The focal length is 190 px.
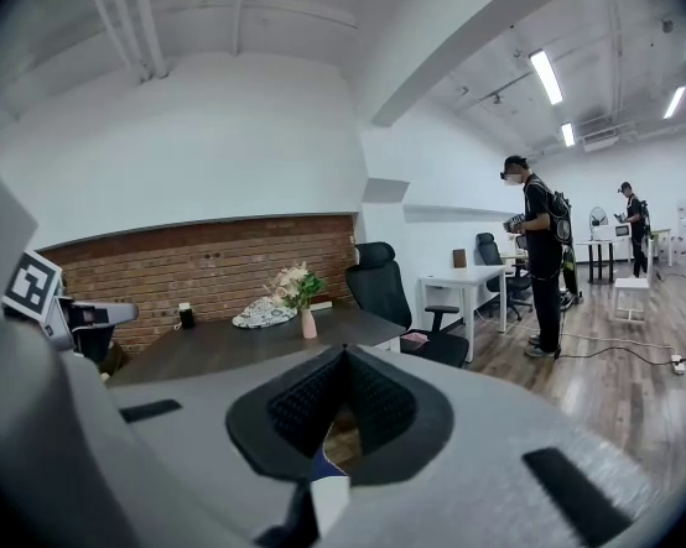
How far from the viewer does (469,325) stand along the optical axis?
55.72 inches

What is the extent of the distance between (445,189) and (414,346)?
75.78 inches

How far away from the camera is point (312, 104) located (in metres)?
1.24

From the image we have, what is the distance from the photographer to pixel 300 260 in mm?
1420

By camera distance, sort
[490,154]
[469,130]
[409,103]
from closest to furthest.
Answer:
[409,103], [469,130], [490,154]

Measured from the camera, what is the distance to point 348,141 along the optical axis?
1374 millimetres

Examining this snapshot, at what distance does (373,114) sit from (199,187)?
1.39 meters

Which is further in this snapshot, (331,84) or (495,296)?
(495,296)

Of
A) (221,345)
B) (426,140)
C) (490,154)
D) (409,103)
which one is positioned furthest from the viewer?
(490,154)

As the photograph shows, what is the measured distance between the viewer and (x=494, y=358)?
1389 mm

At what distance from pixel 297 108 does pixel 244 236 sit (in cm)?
116.2

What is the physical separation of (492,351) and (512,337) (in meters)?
0.40

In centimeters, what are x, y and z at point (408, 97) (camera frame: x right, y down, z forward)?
(46.5, -124.8, 95.2)

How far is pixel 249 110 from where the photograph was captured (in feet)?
3.45

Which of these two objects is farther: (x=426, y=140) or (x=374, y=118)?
(x=426, y=140)

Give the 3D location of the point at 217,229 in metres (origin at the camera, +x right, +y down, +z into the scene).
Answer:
(-0.899, -0.301, 1.168)

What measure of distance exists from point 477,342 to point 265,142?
8.879 ft

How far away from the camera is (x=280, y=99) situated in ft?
3.72

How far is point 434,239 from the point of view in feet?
6.52

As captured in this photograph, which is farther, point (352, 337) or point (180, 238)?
point (180, 238)

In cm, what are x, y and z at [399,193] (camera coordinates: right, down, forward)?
(47.7, -67.4, 144.9)

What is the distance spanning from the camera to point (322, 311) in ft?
3.93

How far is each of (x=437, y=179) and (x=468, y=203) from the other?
64.9 centimetres
